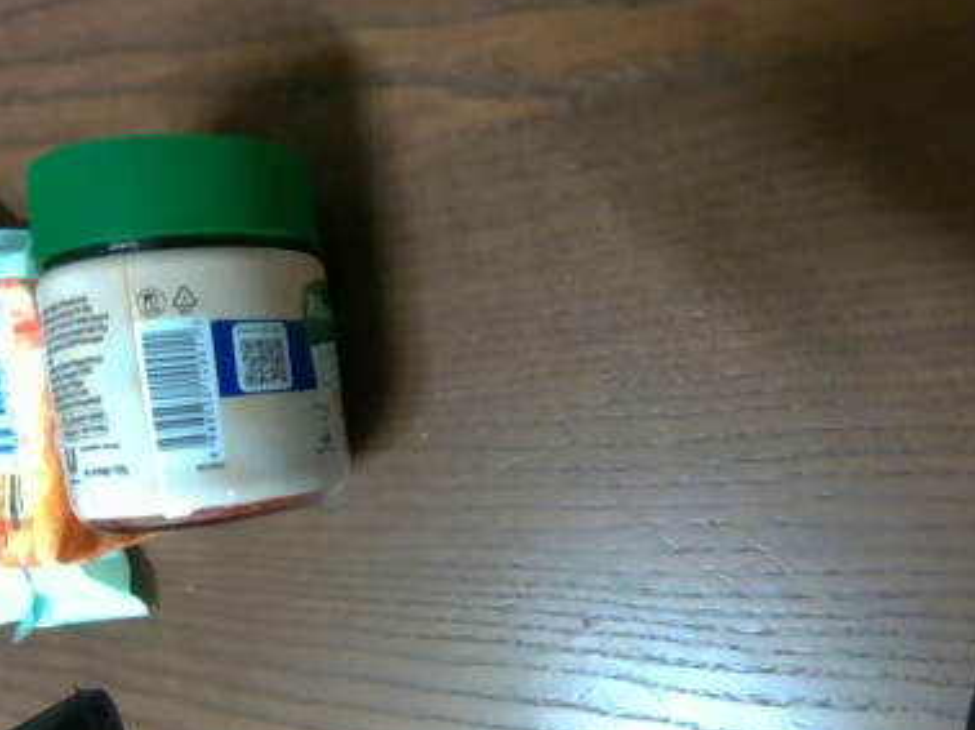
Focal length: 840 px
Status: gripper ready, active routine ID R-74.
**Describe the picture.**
A jar with a green lid and a pale label sits beside a colourful packet on a brown wood-grain surface.

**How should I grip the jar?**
Gently around its sides.

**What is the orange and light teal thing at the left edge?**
It looks like a packet, partly hidden by a jar.

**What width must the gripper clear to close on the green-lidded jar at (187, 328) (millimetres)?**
Around 63 mm, I'd say.

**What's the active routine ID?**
The active routine ID is R-74.

